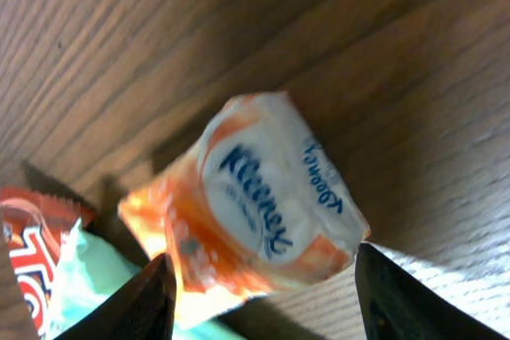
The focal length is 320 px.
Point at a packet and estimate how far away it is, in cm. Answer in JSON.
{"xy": [246, 210], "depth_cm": 8.1}
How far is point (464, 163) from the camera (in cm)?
8.9
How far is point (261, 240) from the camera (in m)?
0.08
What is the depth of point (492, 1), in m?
0.08
